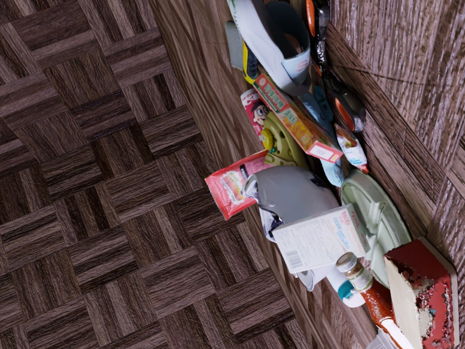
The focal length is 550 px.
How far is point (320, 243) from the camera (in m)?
0.908
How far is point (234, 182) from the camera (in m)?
1.250
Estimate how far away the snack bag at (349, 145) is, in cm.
78.6
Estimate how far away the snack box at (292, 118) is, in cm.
81.6
